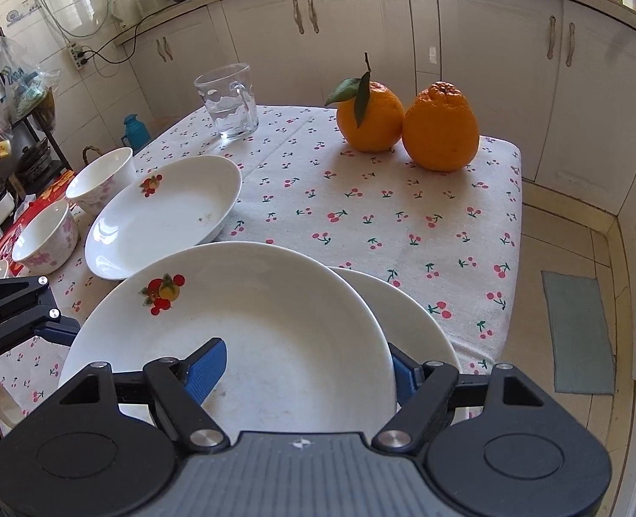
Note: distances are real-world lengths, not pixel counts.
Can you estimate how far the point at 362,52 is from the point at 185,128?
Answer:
Somewhere around 73.7 centimetres.
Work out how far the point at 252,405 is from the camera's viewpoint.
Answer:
13.6 centimetres.
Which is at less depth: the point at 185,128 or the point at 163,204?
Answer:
Going with the point at 163,204.
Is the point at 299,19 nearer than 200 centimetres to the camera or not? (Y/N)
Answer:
Y
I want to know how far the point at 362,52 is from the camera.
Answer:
Depth: 91.0 centimetres.
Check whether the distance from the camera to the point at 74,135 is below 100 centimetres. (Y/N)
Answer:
N
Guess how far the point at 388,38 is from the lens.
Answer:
Roughly 82.8 centimetres.
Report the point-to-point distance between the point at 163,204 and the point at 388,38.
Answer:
Just about 90.6 centimetres.
